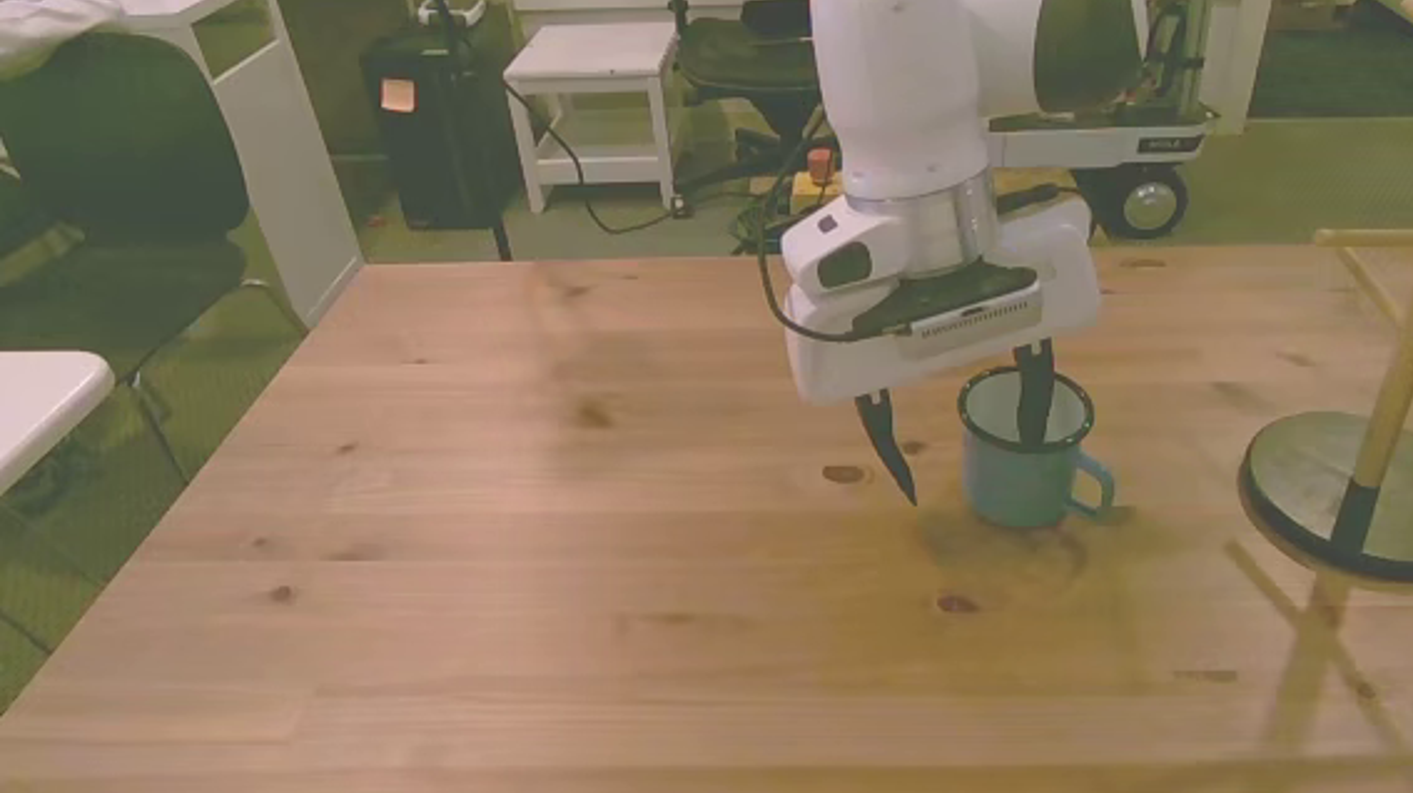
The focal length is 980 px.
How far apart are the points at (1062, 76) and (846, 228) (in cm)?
15.2
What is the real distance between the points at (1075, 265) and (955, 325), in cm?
8.2
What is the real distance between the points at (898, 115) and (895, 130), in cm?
0.9
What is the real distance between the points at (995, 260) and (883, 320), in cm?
7.7
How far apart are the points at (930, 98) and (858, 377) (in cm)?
17.9
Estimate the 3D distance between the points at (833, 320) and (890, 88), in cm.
14.6
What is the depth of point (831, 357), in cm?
59.9
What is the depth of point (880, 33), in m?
0.505
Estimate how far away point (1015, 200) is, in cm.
59.4
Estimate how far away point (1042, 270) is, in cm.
60.5
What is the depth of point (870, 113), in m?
0.525
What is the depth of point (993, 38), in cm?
56.7
